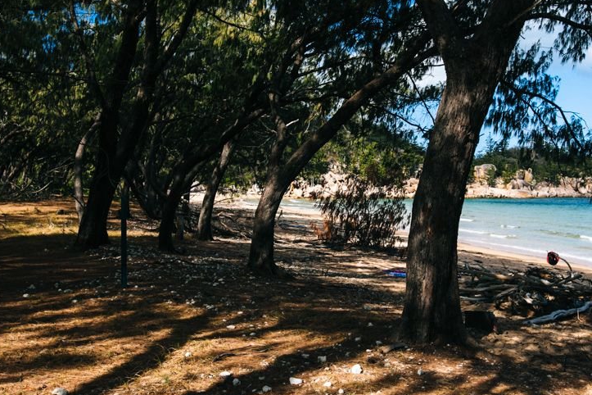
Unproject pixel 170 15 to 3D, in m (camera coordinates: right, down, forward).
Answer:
(-2.47, -3.60, 11.70)

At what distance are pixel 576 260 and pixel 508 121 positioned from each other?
55.4ft

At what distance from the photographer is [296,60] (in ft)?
33.6

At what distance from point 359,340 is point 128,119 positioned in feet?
22.5

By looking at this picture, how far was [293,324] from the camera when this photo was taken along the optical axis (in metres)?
6.60

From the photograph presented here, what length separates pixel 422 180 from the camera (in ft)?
18.2

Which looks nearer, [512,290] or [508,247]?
[512,290]

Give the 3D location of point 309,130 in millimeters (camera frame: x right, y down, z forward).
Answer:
(326, -1529, 13359)

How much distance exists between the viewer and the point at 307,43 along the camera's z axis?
32.7ft

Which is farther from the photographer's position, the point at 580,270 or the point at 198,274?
the point at 580,270

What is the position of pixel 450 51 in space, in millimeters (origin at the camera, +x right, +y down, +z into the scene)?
(1469, -1388, 5411)

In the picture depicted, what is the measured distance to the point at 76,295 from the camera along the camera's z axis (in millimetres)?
7650

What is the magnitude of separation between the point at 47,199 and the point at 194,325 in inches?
983

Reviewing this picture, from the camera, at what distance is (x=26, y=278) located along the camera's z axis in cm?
874

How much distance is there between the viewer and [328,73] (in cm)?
1036

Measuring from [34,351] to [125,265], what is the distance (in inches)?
99.0

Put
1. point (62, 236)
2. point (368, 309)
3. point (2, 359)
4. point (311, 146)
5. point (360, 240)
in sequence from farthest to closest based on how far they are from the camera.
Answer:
point (360, 240)
point (62, 236)
point (311, 146)
point (368, 309)
point (2, 359)

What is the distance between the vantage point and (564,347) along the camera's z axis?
6197mm

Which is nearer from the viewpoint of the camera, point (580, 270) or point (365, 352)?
point (365, 352)

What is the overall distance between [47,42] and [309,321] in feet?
23.4

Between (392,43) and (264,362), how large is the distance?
5.87 m

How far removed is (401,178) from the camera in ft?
54.9

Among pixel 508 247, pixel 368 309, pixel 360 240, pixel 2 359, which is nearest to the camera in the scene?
pixel 2 359
